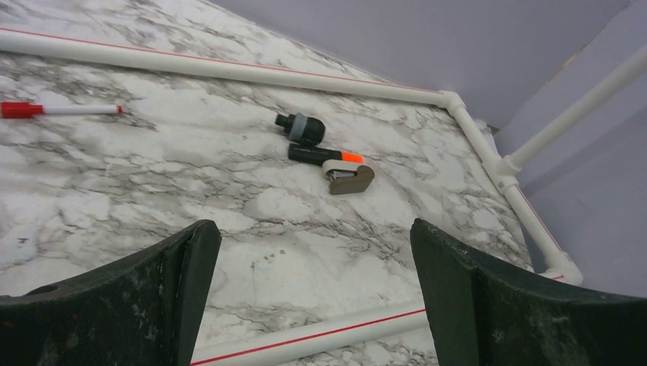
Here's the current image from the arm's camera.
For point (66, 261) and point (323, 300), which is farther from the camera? point (323, 300)
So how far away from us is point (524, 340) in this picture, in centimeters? 6.5 cm
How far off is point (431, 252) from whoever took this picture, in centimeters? 12.1 cm
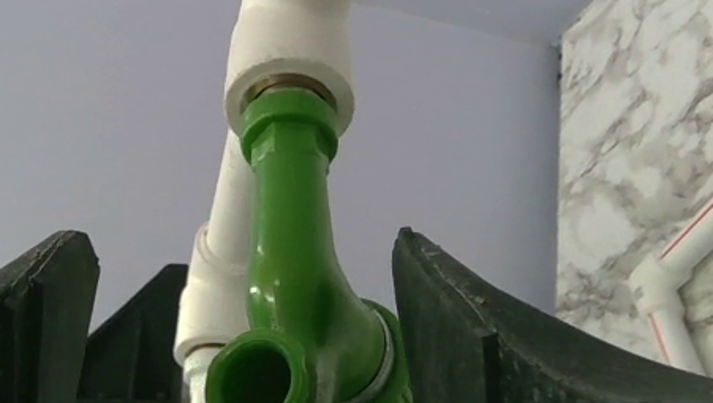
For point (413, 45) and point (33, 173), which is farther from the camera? point (413, 45)
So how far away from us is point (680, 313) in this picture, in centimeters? 58.6 cm
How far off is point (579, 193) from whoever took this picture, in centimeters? 79.7 cm
